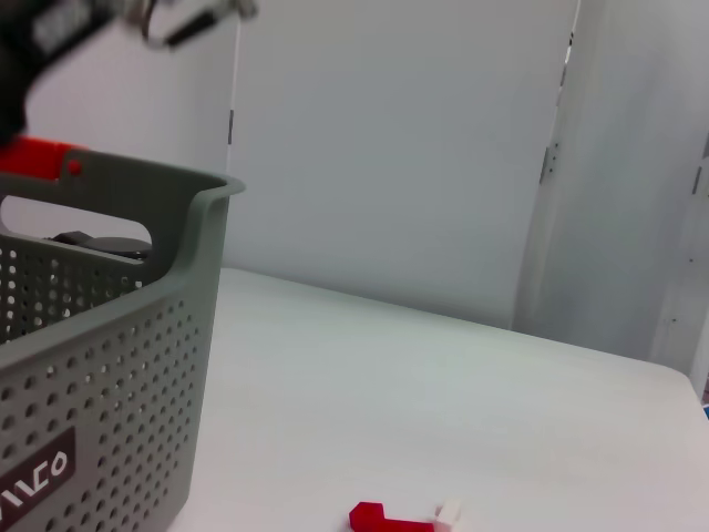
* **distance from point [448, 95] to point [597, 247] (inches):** 10.4
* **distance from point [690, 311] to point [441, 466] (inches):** 51.0
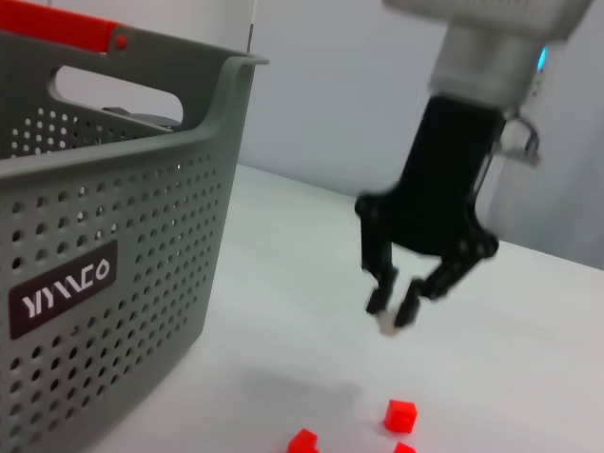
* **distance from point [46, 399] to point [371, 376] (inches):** 9.0
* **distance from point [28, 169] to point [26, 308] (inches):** 2.2
